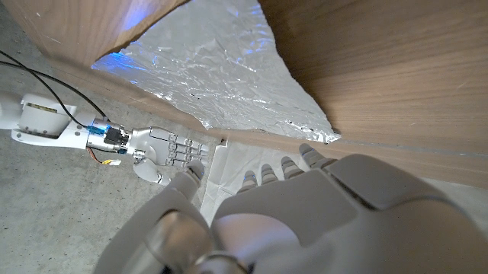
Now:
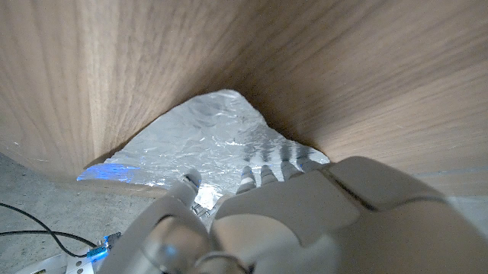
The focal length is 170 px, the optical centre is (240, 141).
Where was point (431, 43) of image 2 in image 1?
out of view
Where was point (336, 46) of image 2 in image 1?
out of view
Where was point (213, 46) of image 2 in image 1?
out of view
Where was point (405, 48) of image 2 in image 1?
out of view
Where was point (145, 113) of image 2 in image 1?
out of view
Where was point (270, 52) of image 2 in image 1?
out of view
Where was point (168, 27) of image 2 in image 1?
out of view
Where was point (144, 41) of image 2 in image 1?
out of view
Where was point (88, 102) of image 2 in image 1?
out of view
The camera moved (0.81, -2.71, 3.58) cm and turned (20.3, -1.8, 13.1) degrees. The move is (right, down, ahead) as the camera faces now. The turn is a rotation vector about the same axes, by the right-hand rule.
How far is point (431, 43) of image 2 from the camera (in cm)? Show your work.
Same point in image 1: out of view, so can't triangulate
Depth ≈ 6.8 cm
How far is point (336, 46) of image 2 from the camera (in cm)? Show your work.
Same point in image 1: out of view, so can't triangulate
Depth ≈ 7.2 cm
